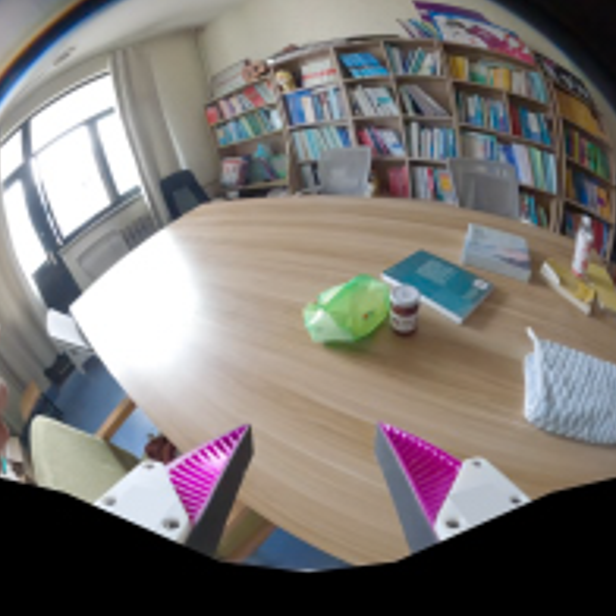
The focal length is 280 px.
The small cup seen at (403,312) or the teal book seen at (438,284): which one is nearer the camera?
The small cup, I think.
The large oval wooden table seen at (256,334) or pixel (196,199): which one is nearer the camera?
The large oval wooden table seen at (256,334), I think.
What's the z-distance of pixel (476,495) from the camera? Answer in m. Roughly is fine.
0.07m from the camera.
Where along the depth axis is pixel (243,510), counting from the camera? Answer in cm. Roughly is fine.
59cm or so.
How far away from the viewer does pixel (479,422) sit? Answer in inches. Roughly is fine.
Maybe 14in.
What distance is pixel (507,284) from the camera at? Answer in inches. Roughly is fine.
Looks like 23in.
